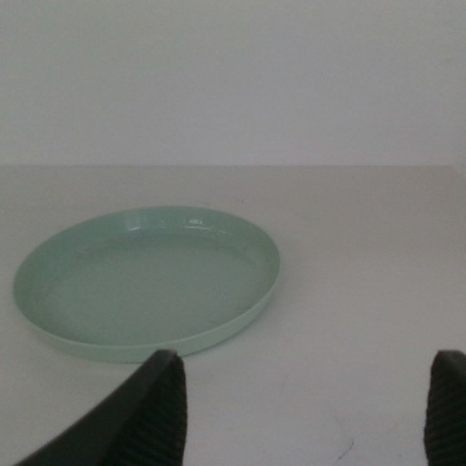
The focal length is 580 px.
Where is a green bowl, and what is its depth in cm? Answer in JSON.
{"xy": [148, 280], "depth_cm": 44.6}
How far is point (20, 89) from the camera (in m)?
0.605
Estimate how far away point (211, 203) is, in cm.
56.5
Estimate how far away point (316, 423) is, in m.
0.324
